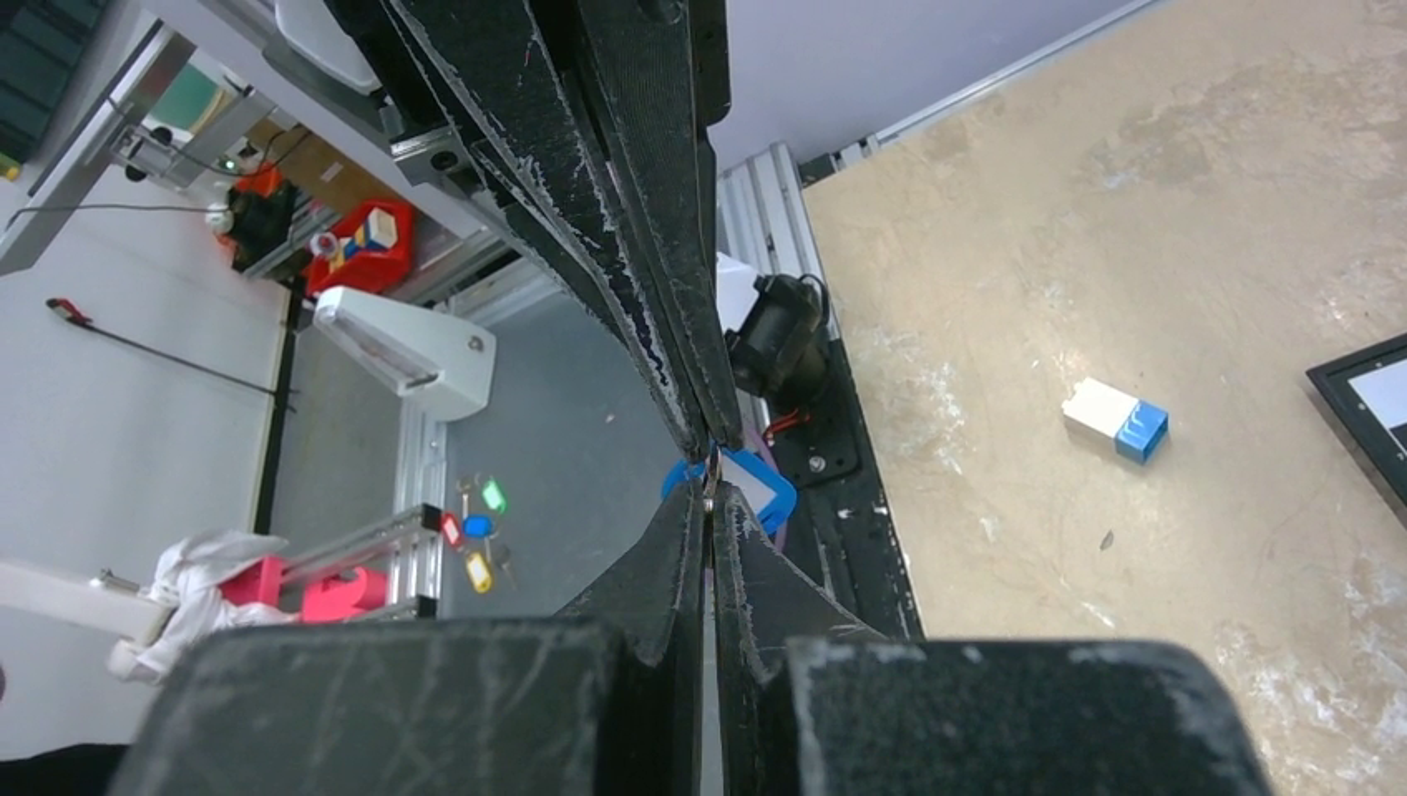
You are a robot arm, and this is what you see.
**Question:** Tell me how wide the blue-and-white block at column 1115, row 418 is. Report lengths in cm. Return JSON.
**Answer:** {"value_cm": 3.8}

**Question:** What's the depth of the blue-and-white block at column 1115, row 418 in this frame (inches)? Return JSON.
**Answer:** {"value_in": 19.4}

